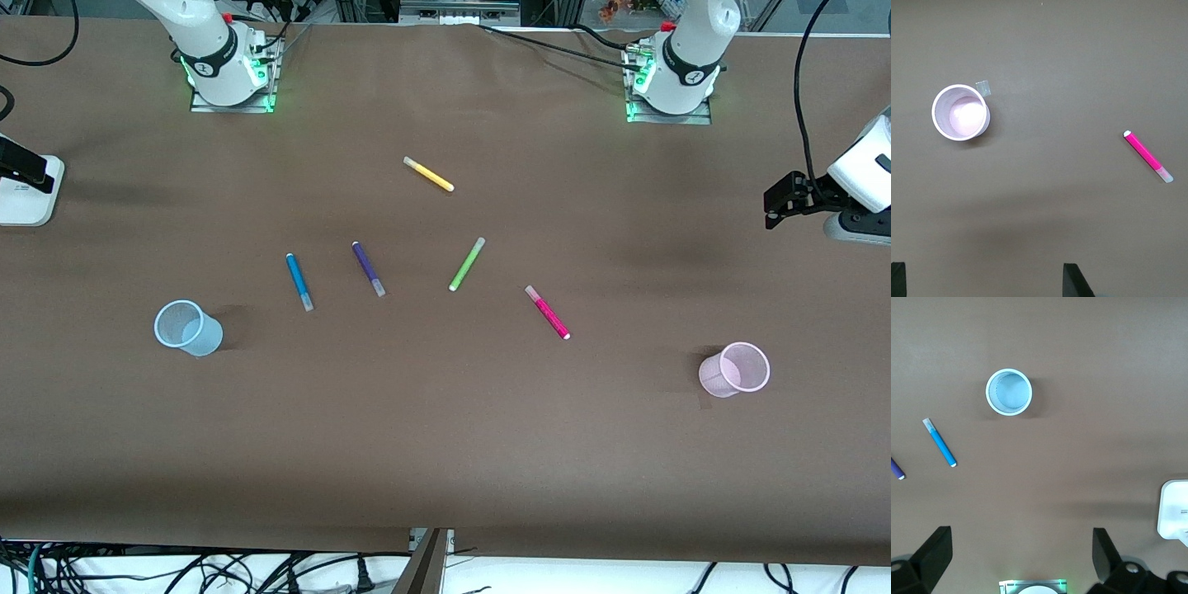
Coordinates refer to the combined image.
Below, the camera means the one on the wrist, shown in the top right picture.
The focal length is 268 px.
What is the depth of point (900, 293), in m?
0.14
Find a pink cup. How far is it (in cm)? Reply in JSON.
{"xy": [960, 113], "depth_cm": 52.3}
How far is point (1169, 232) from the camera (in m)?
0.54
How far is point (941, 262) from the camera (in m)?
0.56
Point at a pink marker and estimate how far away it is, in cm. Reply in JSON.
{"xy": [1148, 156], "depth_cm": 51.1}
